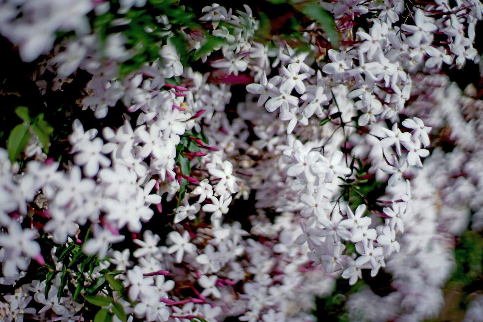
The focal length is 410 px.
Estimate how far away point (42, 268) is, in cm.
31.8
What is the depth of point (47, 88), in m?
0.31
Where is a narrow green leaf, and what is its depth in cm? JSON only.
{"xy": [322, 21], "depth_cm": 24.9}
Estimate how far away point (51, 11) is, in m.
0.20
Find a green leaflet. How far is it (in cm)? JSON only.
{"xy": [17, 141], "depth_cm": 24.6}
